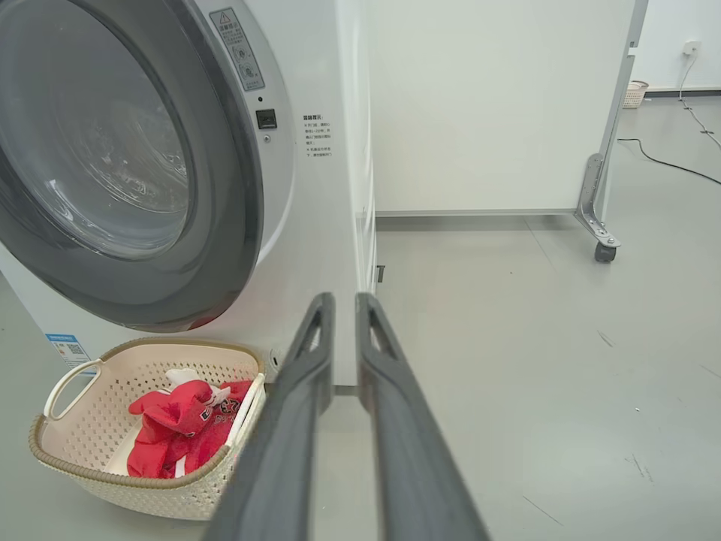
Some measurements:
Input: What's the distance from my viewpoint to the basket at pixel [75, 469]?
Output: 38.1 cm
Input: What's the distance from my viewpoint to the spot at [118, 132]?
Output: 45.6 cm
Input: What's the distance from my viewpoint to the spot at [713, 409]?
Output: 58.3 cm
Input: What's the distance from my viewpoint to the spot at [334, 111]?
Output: 38.8 cm
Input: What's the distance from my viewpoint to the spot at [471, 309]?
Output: 82.8 cm
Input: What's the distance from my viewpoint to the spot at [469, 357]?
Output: 70.3 cm
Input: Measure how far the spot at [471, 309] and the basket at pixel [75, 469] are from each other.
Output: 74.3 cm
